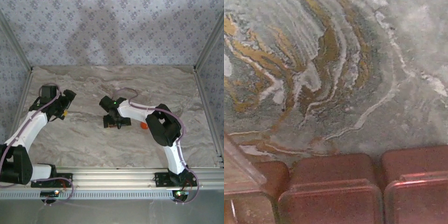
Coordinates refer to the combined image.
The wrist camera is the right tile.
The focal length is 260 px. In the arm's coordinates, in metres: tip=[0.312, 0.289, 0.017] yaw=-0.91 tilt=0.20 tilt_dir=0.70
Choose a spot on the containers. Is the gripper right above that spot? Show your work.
Containers: at (385, 212)
Going straight down, the gripper lands at: (349, 203)
Gap right in the picture ≈ 0.011 m
Gap up in the picture ≈ 0.009 m (measured parallel to the ground, though from here the point appears below the landing spot)
Picture right, in the arm's axes = (cos(yaw), sin(yaw)) = (cos(-0.91), sin(-0.91)) = (0.614, -0.790)
Picture up, in the arm's axes = (-sin(yaw), cos(yaw)) = (0.790, 0.614)
Move = gap right * picture right + gap up * picture up = 0.011 * (0.614, -0.790) + 0.009 * (0.790, 0.614) = (0.014, -0.003) m
Goal = tip + move = (0.312, 0.289) + (0.014, -0.003) = (0.326, 0.286) m
Distance to move = sqrt(0.014^2 + (-0.003)^2) = 0.014 m
Lined up (within 0.02 m)? 0.014 < 0.02, so yes
